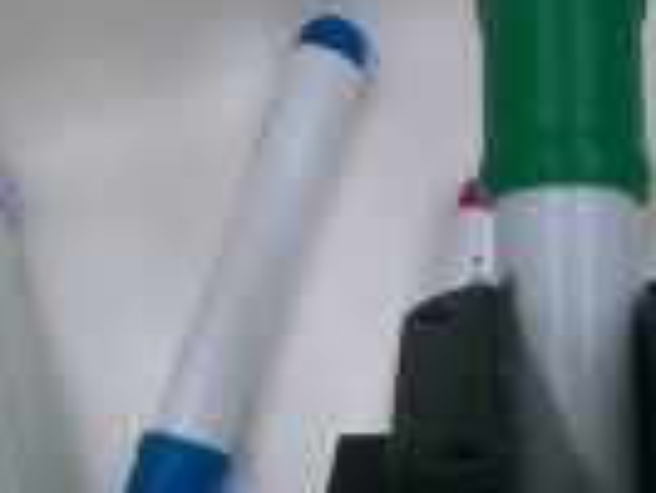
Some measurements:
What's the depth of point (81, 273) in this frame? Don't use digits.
Twenty-two centimetres.
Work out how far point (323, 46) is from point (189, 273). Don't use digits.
Five centimetres.
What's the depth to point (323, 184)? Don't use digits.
Twenty-two centimetres.
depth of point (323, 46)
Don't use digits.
Twenty-one centimetres.
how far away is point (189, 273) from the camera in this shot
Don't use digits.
Twenty-two centimetres.
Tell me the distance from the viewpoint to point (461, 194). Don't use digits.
Twenty-two centimetres.
